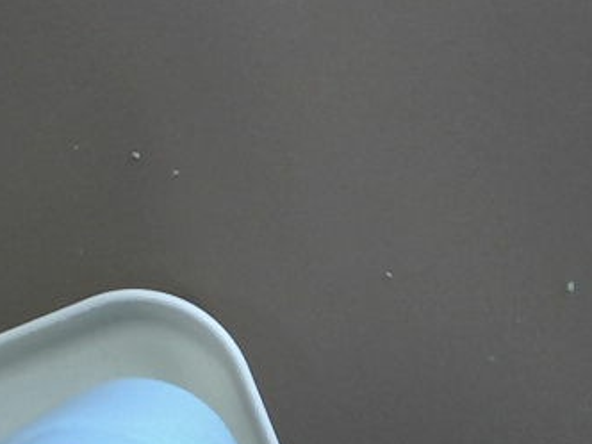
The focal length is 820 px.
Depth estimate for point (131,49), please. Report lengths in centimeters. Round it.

24cm

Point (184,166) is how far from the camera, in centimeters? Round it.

24cm

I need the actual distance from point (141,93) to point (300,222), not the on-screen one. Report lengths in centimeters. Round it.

6cm

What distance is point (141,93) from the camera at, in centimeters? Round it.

24cm

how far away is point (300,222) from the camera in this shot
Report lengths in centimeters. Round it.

24cm

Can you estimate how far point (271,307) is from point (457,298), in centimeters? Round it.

5cm

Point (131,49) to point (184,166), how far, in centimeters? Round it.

4cm

